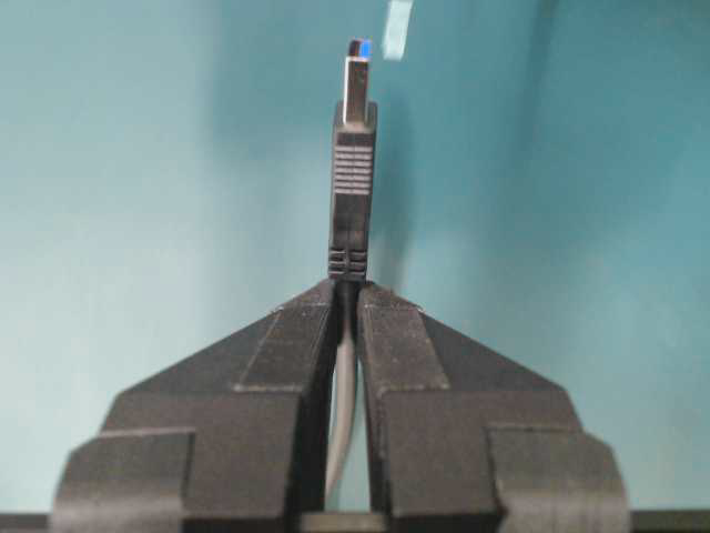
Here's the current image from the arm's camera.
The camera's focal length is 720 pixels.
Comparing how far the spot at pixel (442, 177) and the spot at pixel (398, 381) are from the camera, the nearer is the spot at pixel (398, 381).
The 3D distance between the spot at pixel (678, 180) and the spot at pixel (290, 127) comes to 10 centimetres.
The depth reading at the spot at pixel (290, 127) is 17 centimetres.
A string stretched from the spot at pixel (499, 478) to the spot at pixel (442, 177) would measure 12 centimetres.
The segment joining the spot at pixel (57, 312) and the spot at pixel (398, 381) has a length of 14 centimetres.
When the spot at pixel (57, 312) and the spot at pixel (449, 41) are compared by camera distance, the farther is the spot at pixel (57, 312).
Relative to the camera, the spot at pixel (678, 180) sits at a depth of 18 centimetres.
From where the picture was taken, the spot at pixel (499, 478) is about 7 centimetres away.
